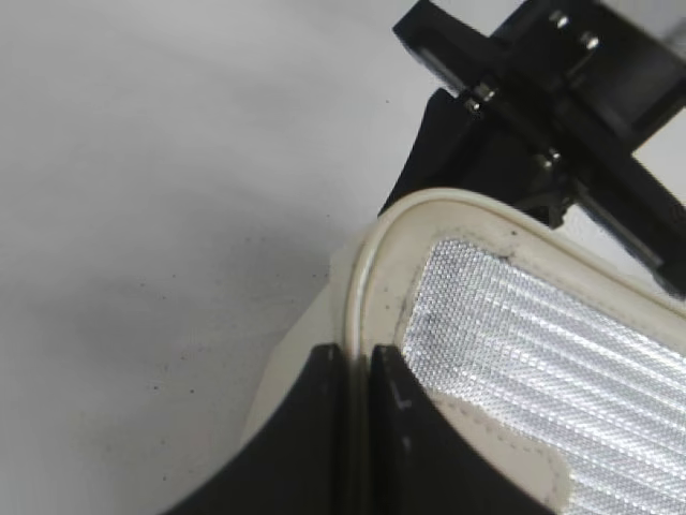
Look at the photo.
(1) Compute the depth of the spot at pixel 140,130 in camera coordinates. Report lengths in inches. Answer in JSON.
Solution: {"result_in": 10.1}
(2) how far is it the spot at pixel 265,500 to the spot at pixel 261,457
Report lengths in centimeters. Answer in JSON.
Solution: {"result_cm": 1.1}
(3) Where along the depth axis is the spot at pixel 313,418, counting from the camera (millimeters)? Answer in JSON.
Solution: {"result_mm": 86}
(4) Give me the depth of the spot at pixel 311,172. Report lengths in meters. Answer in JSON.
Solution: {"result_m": 0.276}
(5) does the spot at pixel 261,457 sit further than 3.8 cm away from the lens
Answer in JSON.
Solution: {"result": true}
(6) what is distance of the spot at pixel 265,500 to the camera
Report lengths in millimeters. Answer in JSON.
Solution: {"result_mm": 64}
